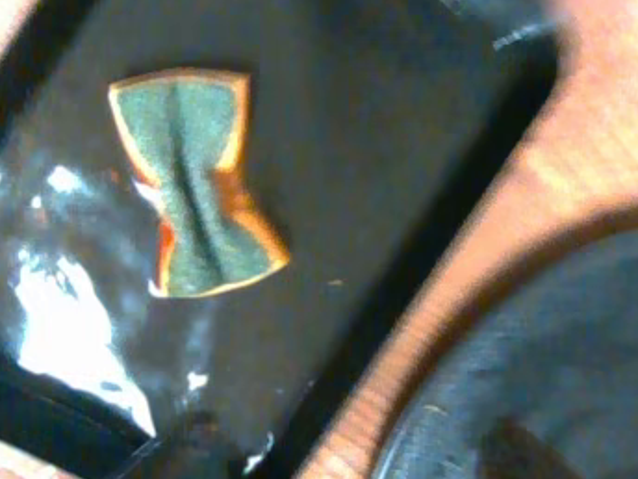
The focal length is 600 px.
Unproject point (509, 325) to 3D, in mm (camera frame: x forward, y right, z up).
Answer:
(310, 99, -45)

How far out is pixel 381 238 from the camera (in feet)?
0.958

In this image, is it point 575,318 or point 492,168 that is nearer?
point 492,168

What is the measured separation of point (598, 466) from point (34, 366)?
0.994ft

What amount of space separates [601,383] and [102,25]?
0.309 meters

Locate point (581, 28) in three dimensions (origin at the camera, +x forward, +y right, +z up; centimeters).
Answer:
(29.3, 13.2, 10.6)

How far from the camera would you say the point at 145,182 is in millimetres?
269

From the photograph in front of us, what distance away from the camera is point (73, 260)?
0.270 metres

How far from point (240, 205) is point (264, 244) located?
0.019 metres

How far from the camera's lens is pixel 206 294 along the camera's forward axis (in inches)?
11.14

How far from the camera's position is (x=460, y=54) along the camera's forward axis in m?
0.282

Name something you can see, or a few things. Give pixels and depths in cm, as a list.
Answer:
- small rectangular black tray (368, 103): 27.9 cm

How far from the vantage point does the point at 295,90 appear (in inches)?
10.76

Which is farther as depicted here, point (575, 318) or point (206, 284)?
point (575, 318)

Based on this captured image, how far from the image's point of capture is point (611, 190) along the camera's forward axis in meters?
0.313

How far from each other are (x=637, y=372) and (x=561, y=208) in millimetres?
107

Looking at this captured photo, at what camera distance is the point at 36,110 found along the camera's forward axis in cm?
25.6

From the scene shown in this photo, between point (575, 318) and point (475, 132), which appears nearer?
point (475, 132)
